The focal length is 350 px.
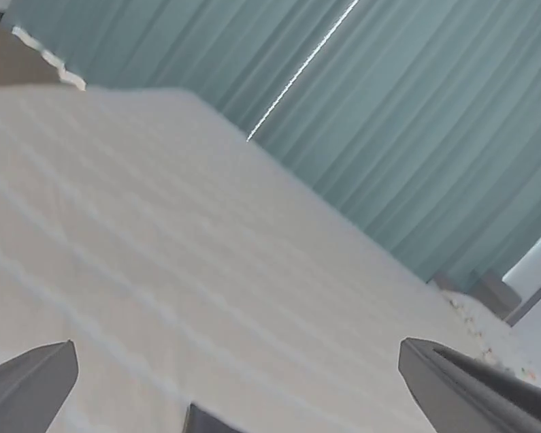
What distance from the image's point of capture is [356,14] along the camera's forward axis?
147.0 centimetres

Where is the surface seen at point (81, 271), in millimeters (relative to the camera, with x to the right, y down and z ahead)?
(-186, 57, 321)

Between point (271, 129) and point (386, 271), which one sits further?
point (271, 129)

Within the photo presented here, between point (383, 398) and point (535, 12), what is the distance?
1.948 m

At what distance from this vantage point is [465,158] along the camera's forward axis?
5.511 ft

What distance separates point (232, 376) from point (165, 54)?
1.635m

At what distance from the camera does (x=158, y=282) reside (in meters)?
0.397

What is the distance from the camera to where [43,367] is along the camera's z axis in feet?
0.247

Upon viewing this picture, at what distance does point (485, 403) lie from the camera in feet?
0.206

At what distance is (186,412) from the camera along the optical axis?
0.951 ft

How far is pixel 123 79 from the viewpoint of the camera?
1.635 meters

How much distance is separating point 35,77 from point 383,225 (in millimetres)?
1927

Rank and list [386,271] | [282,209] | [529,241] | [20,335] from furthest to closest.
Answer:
[529,241] → [386,271] → [282,209] → [20,335]

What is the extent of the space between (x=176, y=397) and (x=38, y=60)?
1.996 m

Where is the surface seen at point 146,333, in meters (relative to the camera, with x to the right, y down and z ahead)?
(-0.119, 0.116, 0.327)

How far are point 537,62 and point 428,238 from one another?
109.1 cm

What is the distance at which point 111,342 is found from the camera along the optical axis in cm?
28.8

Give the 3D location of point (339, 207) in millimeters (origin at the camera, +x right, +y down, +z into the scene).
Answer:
(357, -45, 1810)

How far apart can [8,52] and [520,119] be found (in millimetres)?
2650

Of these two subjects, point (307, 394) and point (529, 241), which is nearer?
point (307, 394)

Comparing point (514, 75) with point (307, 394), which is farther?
point (514, 75)

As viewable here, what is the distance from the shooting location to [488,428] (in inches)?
2.33

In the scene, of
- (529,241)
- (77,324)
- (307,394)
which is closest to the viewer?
(77,324)
